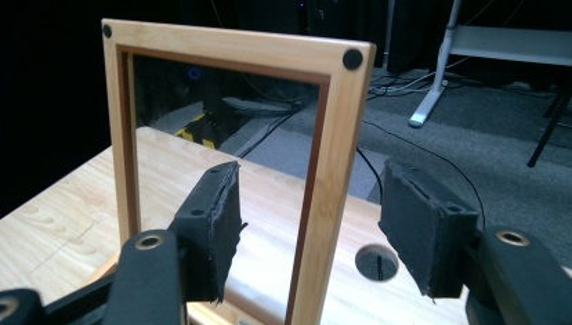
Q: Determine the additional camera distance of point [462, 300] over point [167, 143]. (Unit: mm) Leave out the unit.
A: 50
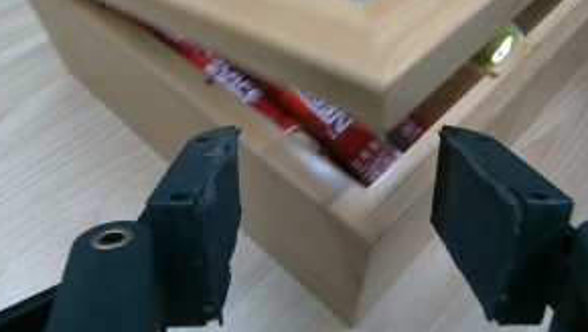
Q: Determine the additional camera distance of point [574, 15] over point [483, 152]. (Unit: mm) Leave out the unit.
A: 83
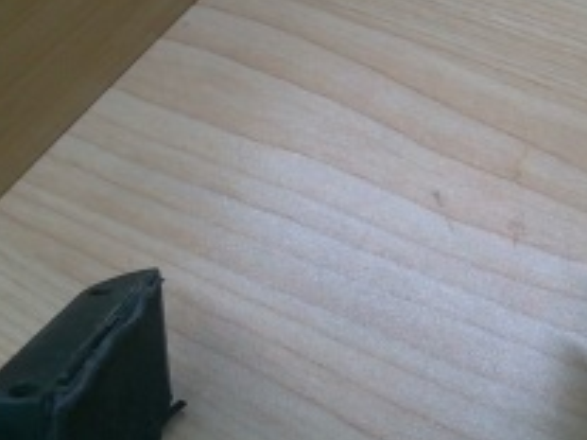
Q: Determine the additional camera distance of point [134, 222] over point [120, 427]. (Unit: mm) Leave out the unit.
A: 51
